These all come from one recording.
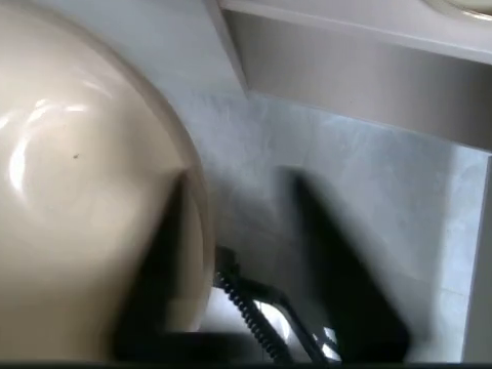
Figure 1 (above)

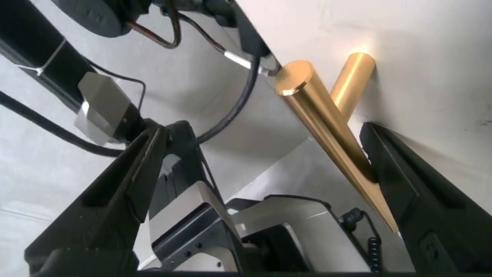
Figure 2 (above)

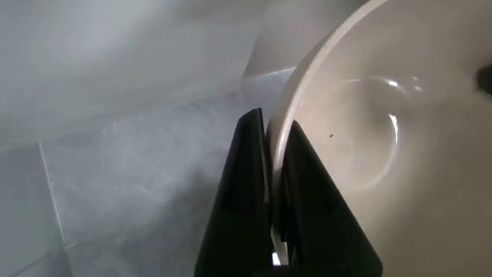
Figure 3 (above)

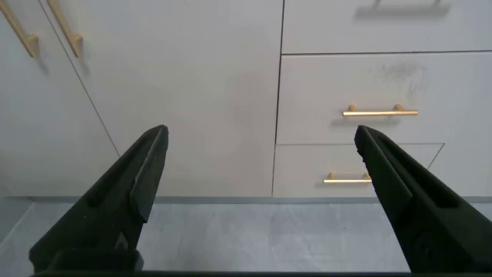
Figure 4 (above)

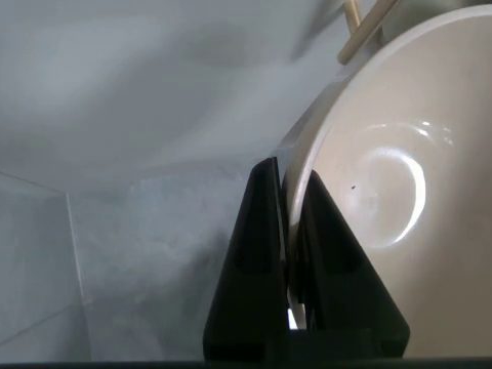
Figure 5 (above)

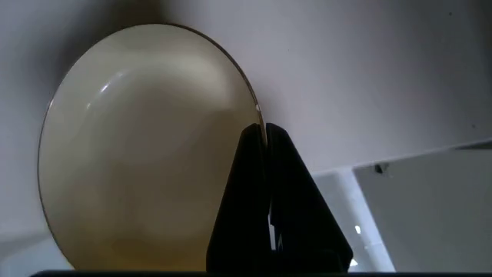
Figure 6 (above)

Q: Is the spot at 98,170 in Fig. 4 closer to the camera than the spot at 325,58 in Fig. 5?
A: No.
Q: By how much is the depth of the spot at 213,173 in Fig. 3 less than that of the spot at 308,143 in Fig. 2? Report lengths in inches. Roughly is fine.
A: 9 inches.
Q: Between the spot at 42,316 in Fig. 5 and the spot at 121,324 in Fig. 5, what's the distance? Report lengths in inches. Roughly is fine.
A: Around 9 inches.
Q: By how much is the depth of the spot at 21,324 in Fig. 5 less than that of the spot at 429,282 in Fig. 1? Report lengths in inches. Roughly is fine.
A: 8 inches.
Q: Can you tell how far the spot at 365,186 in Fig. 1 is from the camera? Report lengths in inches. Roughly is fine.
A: Around 26 inches.
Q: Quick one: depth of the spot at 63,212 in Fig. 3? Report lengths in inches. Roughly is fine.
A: Around 25 inches.
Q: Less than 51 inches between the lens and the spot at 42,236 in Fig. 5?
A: Yes.
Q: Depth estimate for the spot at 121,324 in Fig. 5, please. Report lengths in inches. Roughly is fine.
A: Around 28 inches.
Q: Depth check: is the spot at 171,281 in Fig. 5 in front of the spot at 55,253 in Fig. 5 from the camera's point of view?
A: No.
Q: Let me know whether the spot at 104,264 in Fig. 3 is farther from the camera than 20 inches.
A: Yes.
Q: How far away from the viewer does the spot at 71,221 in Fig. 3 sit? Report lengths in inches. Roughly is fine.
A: Around 25 inches.
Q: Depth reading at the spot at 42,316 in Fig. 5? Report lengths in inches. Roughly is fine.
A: Around 20 inches.
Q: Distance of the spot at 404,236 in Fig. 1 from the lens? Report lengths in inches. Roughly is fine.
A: Around 26 inches.
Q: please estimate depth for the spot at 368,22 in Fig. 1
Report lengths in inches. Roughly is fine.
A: Around 10 inches.
